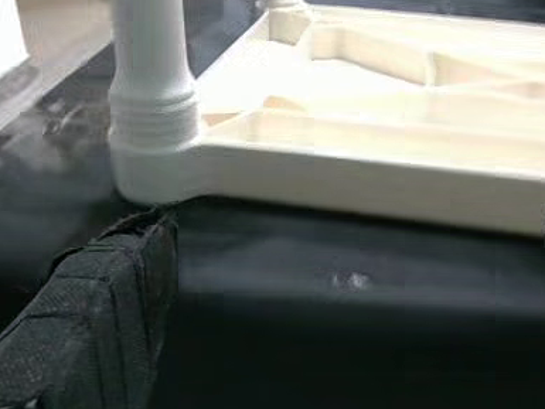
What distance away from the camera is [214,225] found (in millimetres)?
299

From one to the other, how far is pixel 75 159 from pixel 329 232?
171mm

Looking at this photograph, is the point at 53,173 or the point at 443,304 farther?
the point at 53,173

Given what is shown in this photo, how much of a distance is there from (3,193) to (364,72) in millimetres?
311

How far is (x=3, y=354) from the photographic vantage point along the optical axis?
67 millimetres

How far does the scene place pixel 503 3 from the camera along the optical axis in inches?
30.49

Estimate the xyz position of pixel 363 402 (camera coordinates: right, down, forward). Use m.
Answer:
(0.042, 0.089, 0.260)

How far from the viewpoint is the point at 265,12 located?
1.862ft

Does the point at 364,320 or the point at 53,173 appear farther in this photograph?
the point at 53,173

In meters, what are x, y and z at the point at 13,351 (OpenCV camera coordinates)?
(-0.029, 0.016, 0.067)

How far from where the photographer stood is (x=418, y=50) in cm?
48.5

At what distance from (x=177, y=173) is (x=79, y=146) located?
10.9 centimetres

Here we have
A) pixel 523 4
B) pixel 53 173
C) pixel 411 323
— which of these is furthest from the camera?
pixel 523 4

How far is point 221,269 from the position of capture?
0.271 metres

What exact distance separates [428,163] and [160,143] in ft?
0.445

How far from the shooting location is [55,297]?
0.247ft

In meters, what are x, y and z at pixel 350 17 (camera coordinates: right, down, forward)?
(0.080, -0.190, 0.566)

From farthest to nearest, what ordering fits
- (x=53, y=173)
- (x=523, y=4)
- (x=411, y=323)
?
(x=523, y=4) > (x=53, y=173) > (x=411, y=323)

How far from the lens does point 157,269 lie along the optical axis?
9.5 cm

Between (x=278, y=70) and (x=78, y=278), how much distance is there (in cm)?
43.6

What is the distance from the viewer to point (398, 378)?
253mm

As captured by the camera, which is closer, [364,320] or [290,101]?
[364,320]

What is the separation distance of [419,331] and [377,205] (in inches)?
2.92
